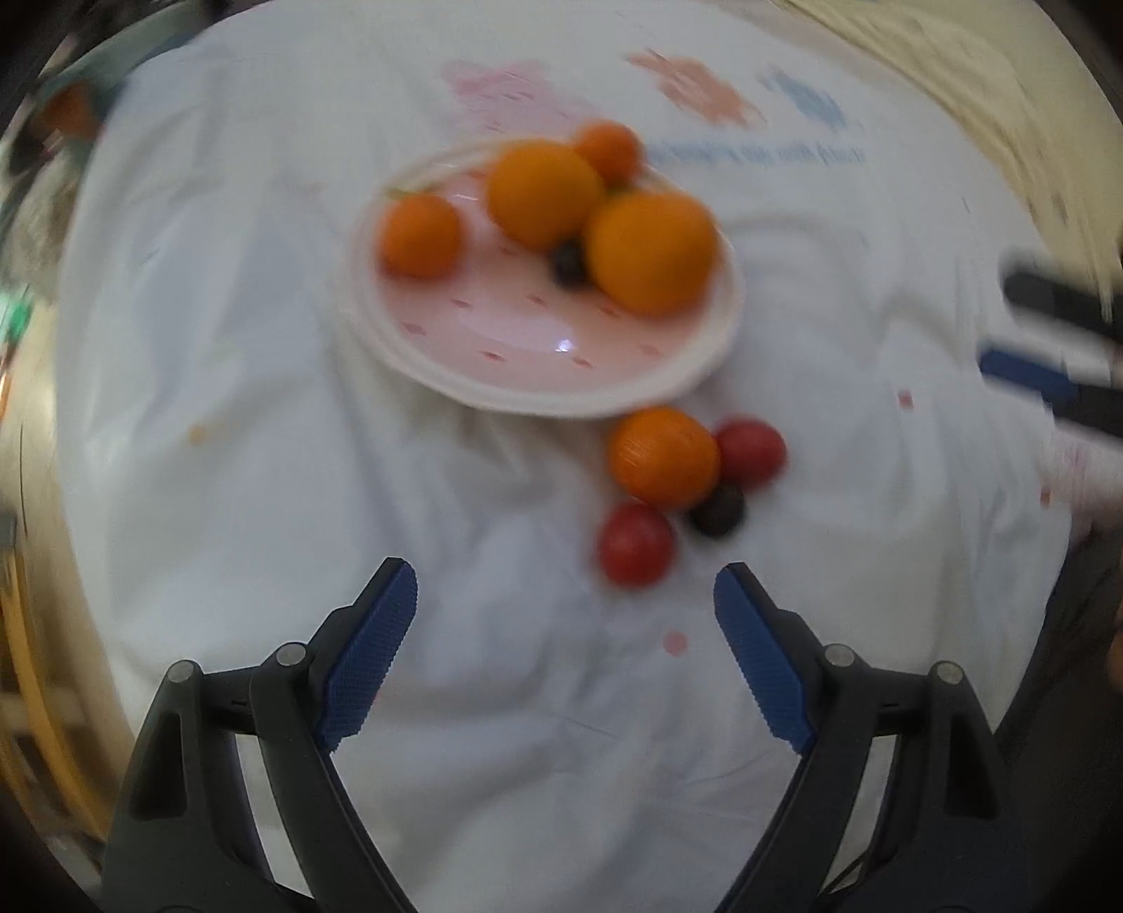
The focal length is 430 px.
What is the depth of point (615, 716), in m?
0.14
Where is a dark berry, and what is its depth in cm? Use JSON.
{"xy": [567, 263], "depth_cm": 19.3}
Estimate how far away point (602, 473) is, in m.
0.17
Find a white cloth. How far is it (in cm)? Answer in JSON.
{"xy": [490, 666], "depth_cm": 14.0}
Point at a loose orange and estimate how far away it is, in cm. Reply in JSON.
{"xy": [664, 457], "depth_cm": 15.1}
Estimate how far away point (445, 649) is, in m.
0.14
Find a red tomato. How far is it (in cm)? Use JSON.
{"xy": [751, 453], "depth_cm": 16.6}
